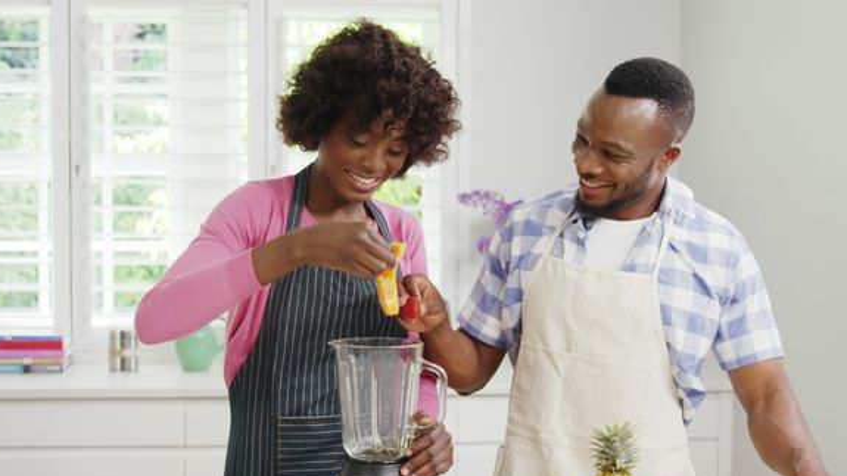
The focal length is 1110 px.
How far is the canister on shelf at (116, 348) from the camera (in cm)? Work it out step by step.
Endpoints: (114, 329), (115, 372)
Real size ≈ 13.1 cm
Size in pixels = √((115 - 114)² + (372 - 329)²) = 43 px
Depth = focal length × real size / size in pixels = 1110 × 13.1 / 43 = 338.2 cm
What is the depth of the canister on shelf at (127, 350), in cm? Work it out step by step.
Endpoints: (126, 329), (126, 372)
Real size ≈ 12.9 cm
Size in pixels = 372 - 329 = 43 px
Depth = focal length × real size / size in pixels = 1110 × 12.9 / 43 = 333.0 cm
